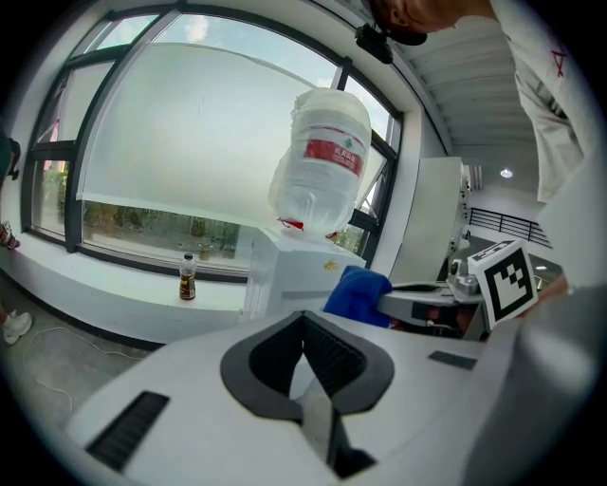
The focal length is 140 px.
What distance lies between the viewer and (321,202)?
0.359m

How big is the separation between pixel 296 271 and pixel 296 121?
41.5cm

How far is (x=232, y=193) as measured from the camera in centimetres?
81.2

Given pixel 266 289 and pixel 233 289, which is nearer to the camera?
pixel 266 289

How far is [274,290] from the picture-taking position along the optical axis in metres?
0.302

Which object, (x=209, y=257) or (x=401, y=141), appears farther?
(x=401, y=141)

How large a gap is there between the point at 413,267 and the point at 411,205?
22.64 inches

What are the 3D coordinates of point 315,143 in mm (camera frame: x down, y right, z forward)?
(-256, 29, 325)

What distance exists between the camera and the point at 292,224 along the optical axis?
1.249ft

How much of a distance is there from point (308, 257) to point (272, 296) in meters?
0.119

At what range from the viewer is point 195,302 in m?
0.581

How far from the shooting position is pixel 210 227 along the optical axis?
843 millimetres

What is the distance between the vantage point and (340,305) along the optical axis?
151 mm

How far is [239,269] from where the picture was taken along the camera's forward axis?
97.3 cm

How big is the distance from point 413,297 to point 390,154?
1.700 meters

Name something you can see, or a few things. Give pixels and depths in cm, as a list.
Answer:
- dispenser [294,270]: 30.6 cm
- cloth [358,295]: 14.9 cm

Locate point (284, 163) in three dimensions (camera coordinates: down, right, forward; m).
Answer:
(-0.228, -0.057, 0.378)

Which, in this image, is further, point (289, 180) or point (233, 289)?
point (233, 289)
